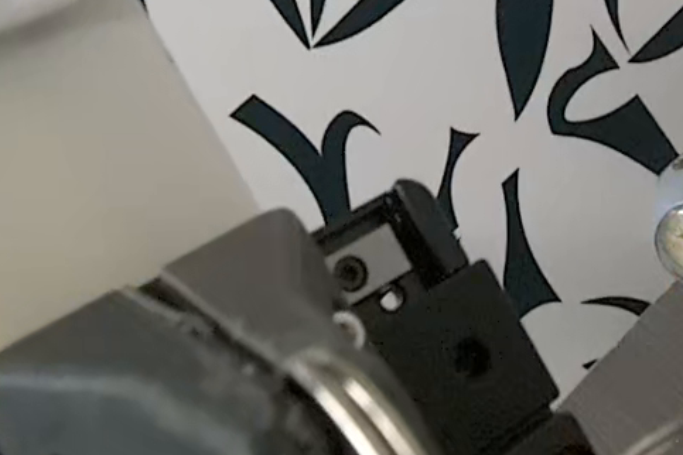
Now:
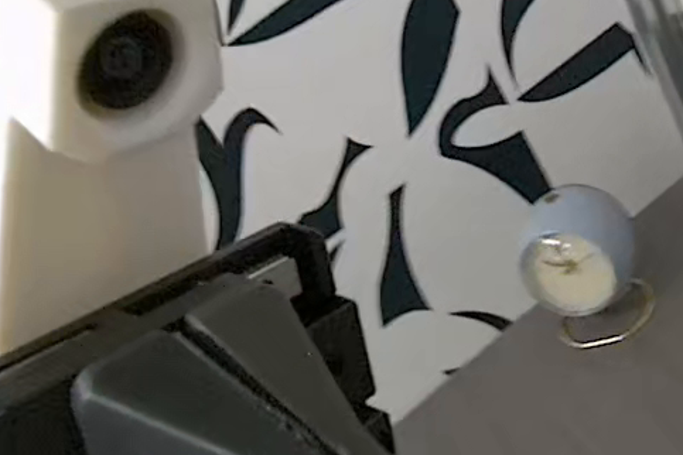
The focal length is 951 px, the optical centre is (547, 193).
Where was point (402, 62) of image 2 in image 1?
[499, 38]
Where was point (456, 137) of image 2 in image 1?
[567, 112]
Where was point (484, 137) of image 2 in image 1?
[597, 108]
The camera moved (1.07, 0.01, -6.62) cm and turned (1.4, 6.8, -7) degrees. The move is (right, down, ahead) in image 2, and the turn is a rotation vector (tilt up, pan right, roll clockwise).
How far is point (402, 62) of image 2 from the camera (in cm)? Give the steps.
In image 1: (499, 38)
Lens distortion: small, but non-square pixels can throw off triangulation
Depth ~ 73.4 cm
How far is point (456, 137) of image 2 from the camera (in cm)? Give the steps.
In image 1: (567, 112)
Lens distortion: small
Without the rotation = (567, 112) rotated by (-1.4, -6.8, 7) degrees = (463, 131)
Disparity in x = 463 - 456 = 7 px, too small to triangulate
Depth ~ 77.6 cm
